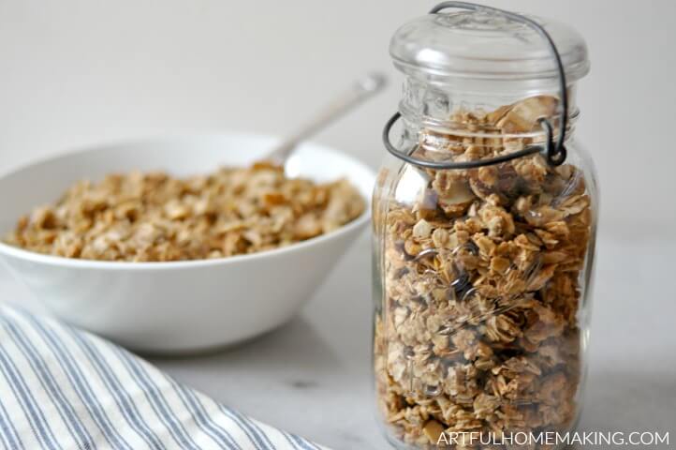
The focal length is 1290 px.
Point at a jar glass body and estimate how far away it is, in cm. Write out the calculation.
Pixel: (479, 274)
Opposite edges: (477, 445), (485, 97)
Apparent size = √((485 − 477)² + (445 − 97)²) = 348 px
Actual size ≈ 14.1 cm
Distance from the camera = focal length × actual size ÷ apparent size = 1290 × 14.1 ÷ 348 = 52.3 cm
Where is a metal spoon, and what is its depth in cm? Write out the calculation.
Pixel: (329, 114)
Opposite edges: (267, 160), (384, 75)
Apparent size = √((384 − 267)² + (160 − 75)²) = 145 px
Actual size ≈ 8.4 cm
Distance from the camera = focal length × actual size ÷ apparent size = 1290 × 8.4 ÷ 145 = 74.7 cm
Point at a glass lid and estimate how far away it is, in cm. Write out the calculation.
Pixel: (485, 49)
Opposite edges: (389, 45), (586, 52)
Apparent size = √((586 − 389)² + (52 − 45)²) = 197 px
Actual size ≈ 7.6 cm
Distance from the camera = focal length × actual size ÷ apparent size = 1290 × 7.6 ÷ 197 = 49.8 cm
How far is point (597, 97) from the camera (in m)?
0.76
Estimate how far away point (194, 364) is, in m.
0.64
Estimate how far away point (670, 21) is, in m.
0.73
